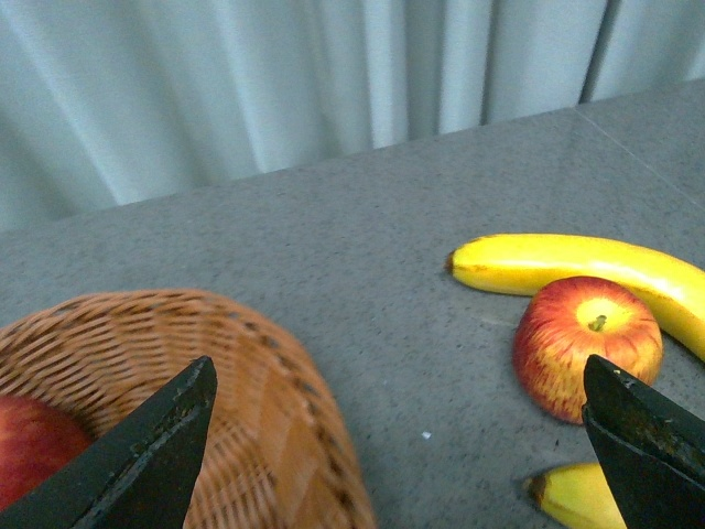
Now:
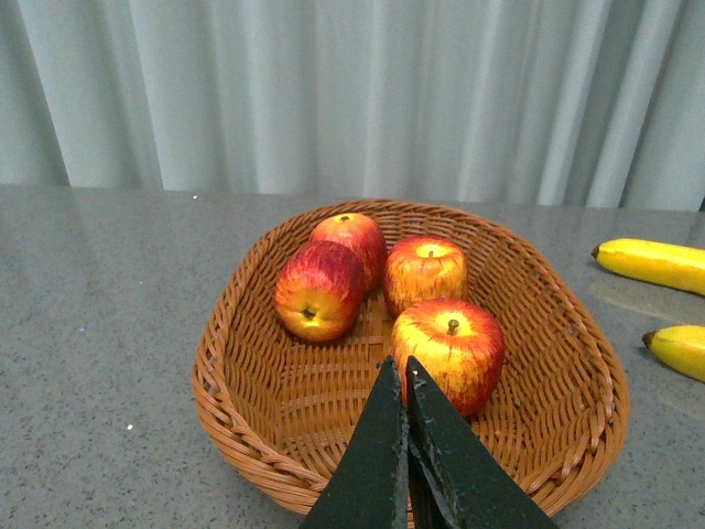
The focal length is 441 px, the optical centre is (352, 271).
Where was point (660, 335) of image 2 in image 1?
[551, 494]
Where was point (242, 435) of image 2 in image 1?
out of view
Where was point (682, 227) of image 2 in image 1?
[562, 145]
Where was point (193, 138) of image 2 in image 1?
out of view
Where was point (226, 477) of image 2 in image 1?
out of view
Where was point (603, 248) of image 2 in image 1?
[457, 261]
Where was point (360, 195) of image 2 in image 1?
[115, 206]
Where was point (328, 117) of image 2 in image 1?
out of view
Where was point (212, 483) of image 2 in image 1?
out of view
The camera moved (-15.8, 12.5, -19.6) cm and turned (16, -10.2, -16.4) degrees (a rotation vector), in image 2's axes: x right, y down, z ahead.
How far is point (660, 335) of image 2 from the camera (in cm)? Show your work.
Match in image 1: (551, 494)
Lens distortion: small
With the camera's turn undone = (551, 494) rotated by (-16, 10.2, 16.4) degrees = (599, 802)
Shift in y = 802 - 335 = 467 px
Pixels from centre = 802 - 271 = 531 px
Depth = (focal length × move down - pixels from centre × move ahead) / shift = (441 × 12.5 - 531 × (-19.6)) / 467 = (5512.5 - (-10407.6)) / 467 = 15920.1 / 467 = 34.1 cm
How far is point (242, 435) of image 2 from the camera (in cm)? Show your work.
Match in image 1: out of view, so can't triangulate
Depth ≈ 19.1 cm
